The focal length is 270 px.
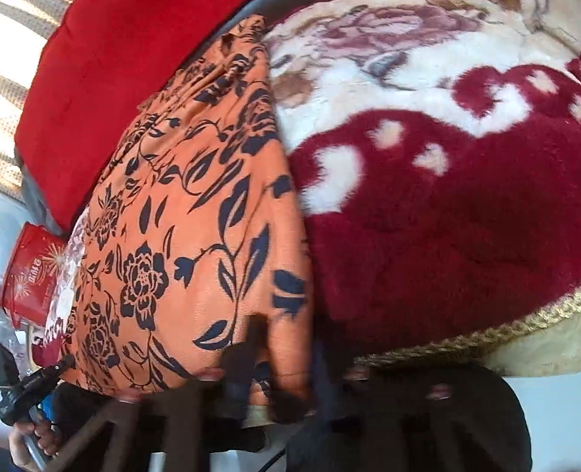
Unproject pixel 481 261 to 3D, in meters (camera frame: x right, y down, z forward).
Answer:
(0.075, 0.009, 0.086)

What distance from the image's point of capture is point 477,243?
89mm

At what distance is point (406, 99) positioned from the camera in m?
0.122

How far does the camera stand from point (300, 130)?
0.153 metres

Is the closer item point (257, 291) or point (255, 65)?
point (257, 291)

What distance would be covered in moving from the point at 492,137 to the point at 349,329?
106mm

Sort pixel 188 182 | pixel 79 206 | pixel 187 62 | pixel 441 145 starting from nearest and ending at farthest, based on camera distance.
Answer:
pixel 441 145
pixel 188 182
pixel 187 62
pixel 79 206

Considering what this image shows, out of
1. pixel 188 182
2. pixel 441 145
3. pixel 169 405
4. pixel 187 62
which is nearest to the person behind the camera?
pixel 169 405

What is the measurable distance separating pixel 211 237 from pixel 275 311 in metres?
0.067

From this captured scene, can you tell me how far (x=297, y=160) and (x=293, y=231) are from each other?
51 millimetres

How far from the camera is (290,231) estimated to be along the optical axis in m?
0.114

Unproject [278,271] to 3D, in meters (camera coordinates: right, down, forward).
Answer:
(-0.005, 0.014, 0.107)

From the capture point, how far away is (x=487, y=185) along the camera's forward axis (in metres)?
0.089

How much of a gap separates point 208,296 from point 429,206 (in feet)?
0.381

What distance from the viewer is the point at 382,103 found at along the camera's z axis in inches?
5.06

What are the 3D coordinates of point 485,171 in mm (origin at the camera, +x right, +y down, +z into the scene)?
(83, -28, 90)

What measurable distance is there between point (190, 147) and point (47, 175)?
3.187ft

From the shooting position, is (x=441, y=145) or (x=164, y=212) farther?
(x=164, y=212)

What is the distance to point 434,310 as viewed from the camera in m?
0.090

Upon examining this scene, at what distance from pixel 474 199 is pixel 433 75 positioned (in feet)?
0.255

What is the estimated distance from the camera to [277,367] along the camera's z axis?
0.302 feet

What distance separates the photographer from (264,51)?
8.84 inches
